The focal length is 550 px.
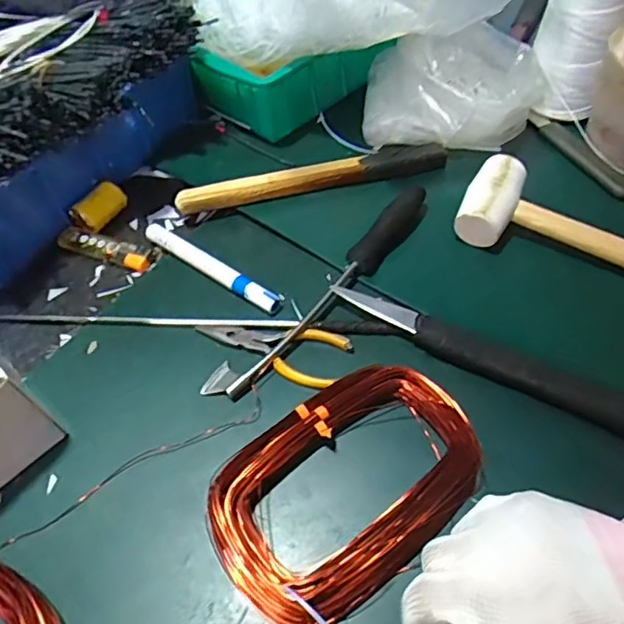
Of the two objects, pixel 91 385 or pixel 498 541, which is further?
pixel 91 385

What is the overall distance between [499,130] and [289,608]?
17.60 inches

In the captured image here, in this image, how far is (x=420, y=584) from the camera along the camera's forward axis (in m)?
0.230

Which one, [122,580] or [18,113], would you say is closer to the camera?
[122,580]

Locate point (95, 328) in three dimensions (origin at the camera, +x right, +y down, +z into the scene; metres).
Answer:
(-0.175, 0.013, 0.460)

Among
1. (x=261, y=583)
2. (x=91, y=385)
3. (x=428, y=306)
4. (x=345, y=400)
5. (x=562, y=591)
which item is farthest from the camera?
(x=428, y=306)

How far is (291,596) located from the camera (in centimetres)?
31.8

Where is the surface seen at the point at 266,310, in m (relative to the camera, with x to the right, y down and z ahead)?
(-0.036, -0.001, 0.451)

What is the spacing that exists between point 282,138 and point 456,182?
18.9 cm

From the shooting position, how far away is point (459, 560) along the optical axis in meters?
0.231

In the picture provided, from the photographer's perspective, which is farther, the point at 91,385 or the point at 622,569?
the point at 91,385

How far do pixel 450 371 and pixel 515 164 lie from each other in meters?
0.199

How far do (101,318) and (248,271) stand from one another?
12.5 cm

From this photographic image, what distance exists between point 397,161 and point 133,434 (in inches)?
13.45

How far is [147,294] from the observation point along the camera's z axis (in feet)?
1.560

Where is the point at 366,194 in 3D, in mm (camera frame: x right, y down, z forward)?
(51, -109, 504)

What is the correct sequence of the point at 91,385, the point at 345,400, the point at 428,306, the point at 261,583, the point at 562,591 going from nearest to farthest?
1. the point at 562,591
2. the point at 261,583
3. the point at 345,400
4. the point at 91,385
5. the point at 428,306

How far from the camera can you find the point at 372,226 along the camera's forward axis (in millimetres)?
474

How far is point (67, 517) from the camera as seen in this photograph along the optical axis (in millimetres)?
373

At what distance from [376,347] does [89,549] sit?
237mm

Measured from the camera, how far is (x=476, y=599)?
21.7 cm

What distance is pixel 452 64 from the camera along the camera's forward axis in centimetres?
58.5

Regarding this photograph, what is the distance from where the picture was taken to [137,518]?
0.371m
